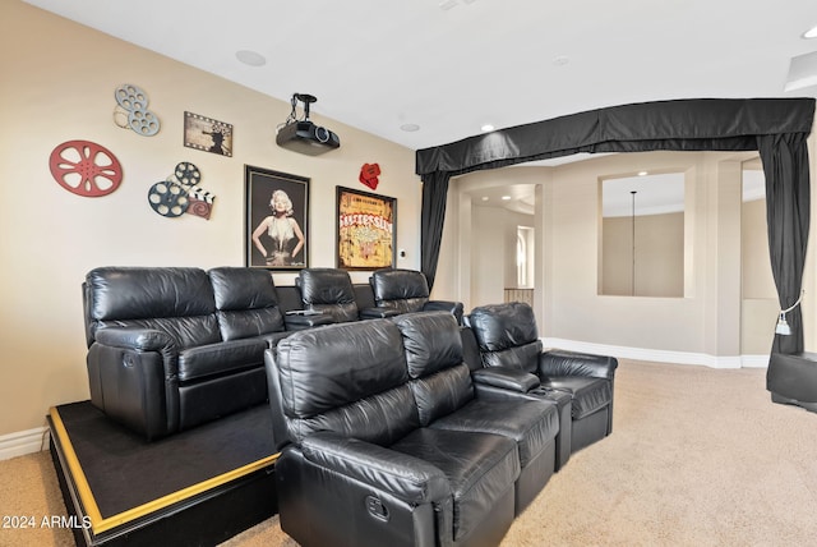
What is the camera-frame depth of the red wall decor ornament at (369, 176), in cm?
521.9
